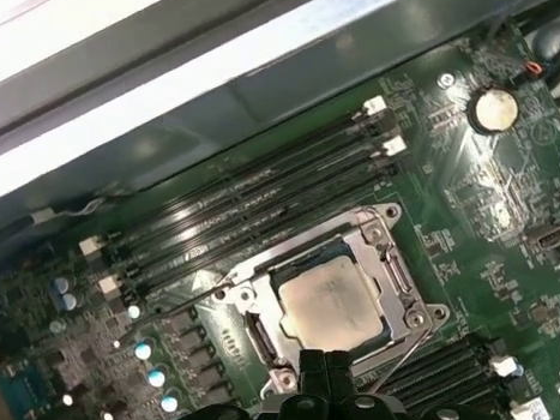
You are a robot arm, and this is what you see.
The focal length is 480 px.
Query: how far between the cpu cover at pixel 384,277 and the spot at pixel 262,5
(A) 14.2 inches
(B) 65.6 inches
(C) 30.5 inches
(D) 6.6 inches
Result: D
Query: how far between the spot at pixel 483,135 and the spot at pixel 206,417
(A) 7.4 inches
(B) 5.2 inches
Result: A
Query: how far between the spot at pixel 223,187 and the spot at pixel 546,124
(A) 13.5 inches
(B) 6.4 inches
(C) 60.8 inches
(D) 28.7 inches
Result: B
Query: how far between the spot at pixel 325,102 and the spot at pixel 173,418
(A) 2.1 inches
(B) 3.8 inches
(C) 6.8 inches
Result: C
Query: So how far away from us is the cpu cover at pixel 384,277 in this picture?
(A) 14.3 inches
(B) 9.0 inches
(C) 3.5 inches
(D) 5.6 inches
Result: B
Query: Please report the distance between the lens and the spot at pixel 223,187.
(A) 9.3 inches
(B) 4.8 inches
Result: A
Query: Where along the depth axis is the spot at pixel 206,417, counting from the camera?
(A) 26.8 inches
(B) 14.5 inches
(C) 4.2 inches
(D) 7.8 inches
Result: C
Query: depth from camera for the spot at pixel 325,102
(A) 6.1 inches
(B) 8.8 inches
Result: B
